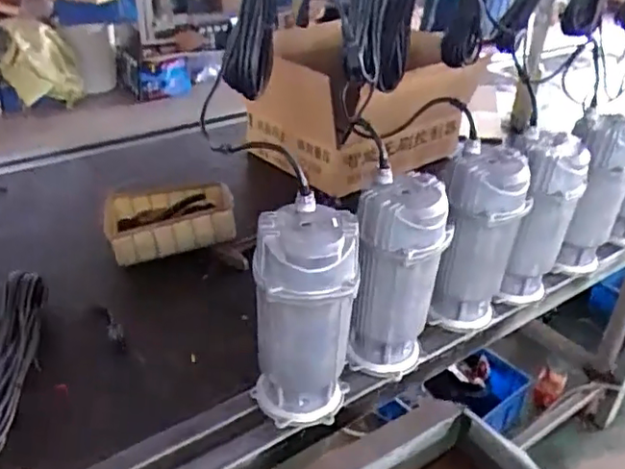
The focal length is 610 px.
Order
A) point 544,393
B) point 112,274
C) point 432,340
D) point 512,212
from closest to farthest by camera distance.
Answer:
point 512,212, point 432,340, point 112,274, point 544,393

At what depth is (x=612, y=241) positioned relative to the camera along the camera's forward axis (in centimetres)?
130.0

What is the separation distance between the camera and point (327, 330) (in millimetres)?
772

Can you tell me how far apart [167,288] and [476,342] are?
1.978 ft

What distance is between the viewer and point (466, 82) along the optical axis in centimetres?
143.6

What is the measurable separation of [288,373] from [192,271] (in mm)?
435

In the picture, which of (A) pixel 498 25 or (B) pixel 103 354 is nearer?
(B) pixel 103 354

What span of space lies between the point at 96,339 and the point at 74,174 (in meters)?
0.522

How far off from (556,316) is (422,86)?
1.324 m

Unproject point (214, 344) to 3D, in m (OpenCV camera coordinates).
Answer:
(-0.177, 0.199, 1.108)

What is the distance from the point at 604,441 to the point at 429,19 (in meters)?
1.430

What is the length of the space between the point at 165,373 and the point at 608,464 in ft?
4.697

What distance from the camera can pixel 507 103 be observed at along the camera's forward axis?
212.5 centimetres

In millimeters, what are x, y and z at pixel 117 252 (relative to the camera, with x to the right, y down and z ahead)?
(-421, 38, 1323)

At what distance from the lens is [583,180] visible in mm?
992

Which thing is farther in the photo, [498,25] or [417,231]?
[498,25]

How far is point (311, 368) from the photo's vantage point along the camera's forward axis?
0.812 meters

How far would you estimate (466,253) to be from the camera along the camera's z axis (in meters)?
0.949

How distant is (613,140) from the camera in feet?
3.478

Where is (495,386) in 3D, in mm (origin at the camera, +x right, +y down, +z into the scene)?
(588, 489, 1966)

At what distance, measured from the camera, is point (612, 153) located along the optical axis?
1.060 m

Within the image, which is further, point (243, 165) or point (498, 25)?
point (243, 165)

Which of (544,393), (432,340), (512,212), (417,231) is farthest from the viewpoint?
(544,393)
